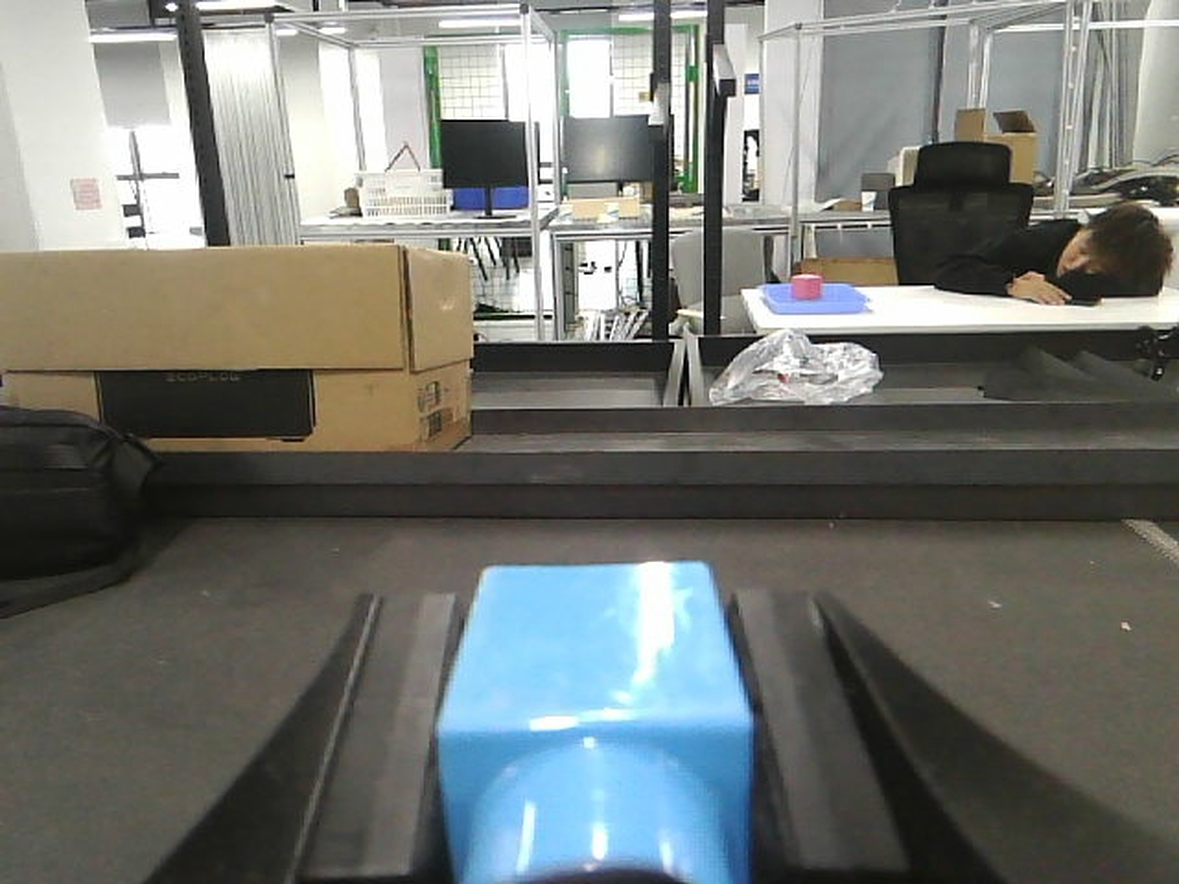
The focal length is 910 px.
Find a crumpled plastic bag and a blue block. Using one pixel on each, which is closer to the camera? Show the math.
Crumpled plastic bag: at (794, 369), depth ≈ 159.1 cm
Blue block: at (594, 711), depth ≈ 8.1 cm
Depths: 8.1 < 159.1
Answer: blue block
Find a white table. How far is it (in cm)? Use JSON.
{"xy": [920, 310], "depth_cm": 206.9}
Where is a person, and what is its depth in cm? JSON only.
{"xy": [1087, 251], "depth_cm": 214.9}
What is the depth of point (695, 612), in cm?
9.8
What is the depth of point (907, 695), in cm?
8.5
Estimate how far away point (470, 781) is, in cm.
7.9
